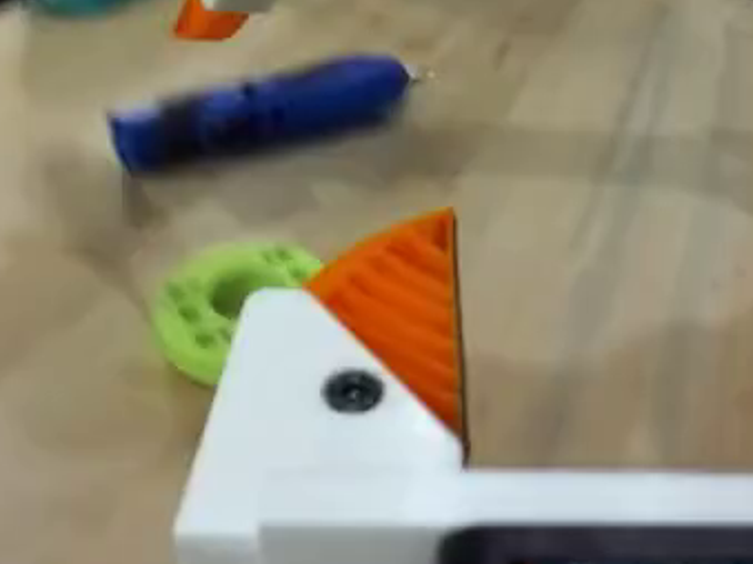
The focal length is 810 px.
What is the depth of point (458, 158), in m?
0.555
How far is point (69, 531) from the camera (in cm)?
31.6
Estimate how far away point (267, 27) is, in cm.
71.3
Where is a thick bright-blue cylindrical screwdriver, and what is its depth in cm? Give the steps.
Pixel: (307, 103)
Opposite edges: (117, 147), (408, 78)
Size in pixels = sqrt((408 - 117)^2 + (147 - 78)^2) = 299 px
Physical size: about 20.3 cm
Depth = focal length * physical size / size in pixels = 810 * 20.3 / 299 = 55.0 cm
